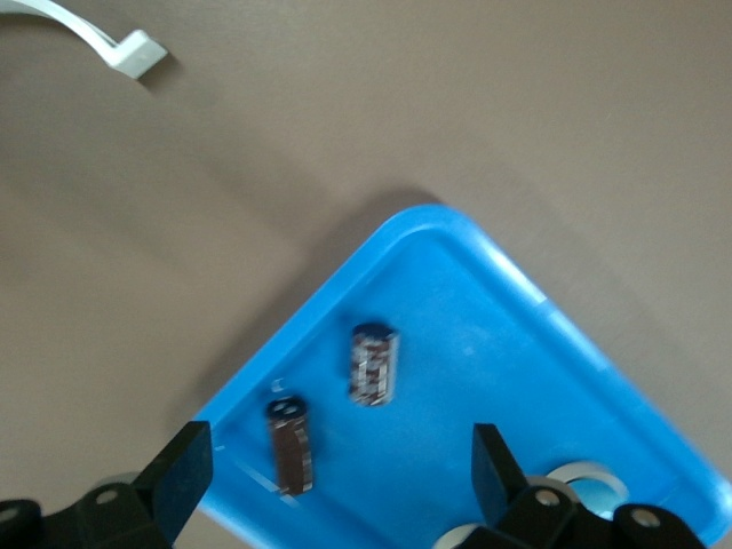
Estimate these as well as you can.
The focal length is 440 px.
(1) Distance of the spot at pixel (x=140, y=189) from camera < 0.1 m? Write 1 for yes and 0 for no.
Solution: 0
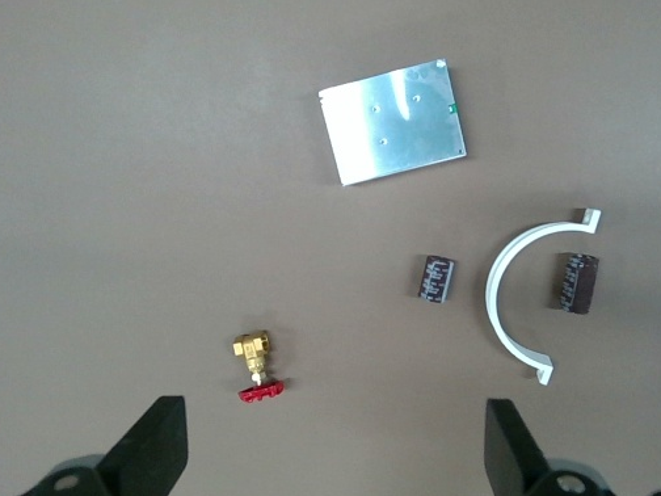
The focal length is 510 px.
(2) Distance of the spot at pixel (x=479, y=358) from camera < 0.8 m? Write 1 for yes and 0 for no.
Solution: 1
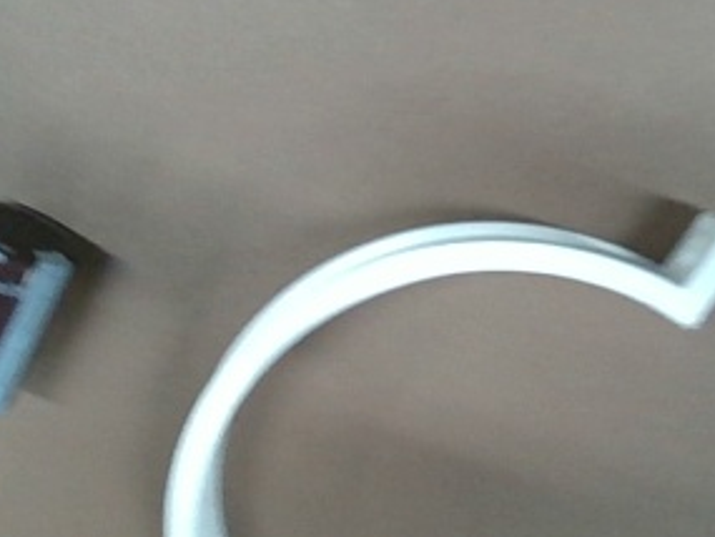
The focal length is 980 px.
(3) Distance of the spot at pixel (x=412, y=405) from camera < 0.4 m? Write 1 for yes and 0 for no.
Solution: 1
